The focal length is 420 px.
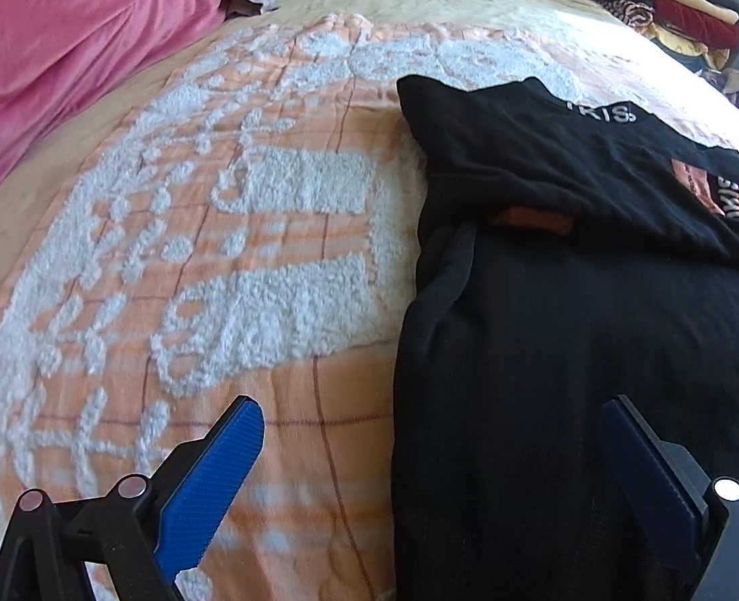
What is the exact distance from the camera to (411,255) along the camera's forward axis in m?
0.224

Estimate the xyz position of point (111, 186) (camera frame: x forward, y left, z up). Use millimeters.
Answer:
(266, 201, 83)

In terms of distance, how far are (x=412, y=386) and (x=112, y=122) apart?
0.411 meters

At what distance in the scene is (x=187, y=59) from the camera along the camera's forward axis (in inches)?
18.13

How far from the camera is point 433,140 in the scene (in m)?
0.257

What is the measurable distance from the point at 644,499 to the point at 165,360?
18.5cm

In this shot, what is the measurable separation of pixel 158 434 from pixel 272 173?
7.22 inches

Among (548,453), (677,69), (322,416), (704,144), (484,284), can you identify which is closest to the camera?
(548,453)

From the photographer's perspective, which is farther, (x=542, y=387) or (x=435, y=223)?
(x=435, y=223)

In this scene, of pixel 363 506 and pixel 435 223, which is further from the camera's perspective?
pixel 435 223

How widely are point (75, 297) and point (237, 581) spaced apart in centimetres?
18.0

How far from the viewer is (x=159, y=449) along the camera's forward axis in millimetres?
146

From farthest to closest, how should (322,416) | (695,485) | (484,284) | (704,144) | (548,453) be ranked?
1. (704,144)
2. (484,284)
3. (322,416)
4. (548,453)
5. (695,485)

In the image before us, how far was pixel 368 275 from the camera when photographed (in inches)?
8.38

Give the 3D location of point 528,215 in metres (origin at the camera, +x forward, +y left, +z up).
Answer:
(0.215, -0.088, 0.048)

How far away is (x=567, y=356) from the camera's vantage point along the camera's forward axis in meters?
0.156

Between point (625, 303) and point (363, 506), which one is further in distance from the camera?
point (625, 303)

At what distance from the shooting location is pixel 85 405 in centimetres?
15.6

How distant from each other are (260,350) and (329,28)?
0.488 metres

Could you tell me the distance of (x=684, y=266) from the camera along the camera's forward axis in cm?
20.9

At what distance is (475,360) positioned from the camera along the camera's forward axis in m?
0.151

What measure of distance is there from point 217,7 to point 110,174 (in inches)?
20.17

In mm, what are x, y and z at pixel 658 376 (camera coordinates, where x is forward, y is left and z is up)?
(152, -129, -36)
